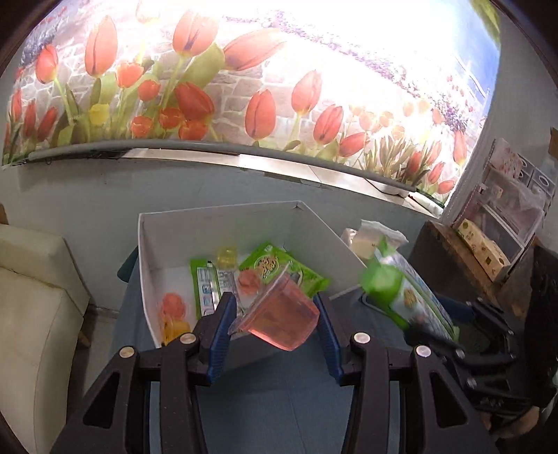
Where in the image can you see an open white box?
(148,279)

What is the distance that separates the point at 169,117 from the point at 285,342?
0.404 meters

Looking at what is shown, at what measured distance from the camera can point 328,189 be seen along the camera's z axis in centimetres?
50.9

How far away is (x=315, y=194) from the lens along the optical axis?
512 millimetres

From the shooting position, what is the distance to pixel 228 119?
348 millimetres

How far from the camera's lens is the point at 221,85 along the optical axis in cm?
29.8

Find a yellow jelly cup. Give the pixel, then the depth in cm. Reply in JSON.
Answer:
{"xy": [226, 253], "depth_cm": 36.8}

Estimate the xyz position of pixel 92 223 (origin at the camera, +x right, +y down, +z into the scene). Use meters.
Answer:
(-0.509, -0.051, 0.433)

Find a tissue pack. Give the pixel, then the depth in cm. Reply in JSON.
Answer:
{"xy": [369, 237], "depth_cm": 40.4}

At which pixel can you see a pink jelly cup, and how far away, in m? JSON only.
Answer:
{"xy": [279, 323], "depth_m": 0.095}

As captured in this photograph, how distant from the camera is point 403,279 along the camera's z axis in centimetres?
13.7

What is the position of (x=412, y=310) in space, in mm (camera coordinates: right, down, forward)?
(98, 50, 127)

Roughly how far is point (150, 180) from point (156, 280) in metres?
0.240

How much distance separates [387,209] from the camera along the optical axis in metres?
0.579

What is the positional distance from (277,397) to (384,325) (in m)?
0.257

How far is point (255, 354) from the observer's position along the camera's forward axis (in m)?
0.249

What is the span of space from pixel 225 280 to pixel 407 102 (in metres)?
0.576

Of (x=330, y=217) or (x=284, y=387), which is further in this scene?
(x=330, y=217)

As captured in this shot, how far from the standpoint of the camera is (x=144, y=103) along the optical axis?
276 millimetres

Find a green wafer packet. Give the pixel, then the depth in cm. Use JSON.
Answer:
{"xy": [408, 297], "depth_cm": 12.9}

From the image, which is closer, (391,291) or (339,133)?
(391,291)

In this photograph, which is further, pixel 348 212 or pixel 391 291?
pixel 348 212
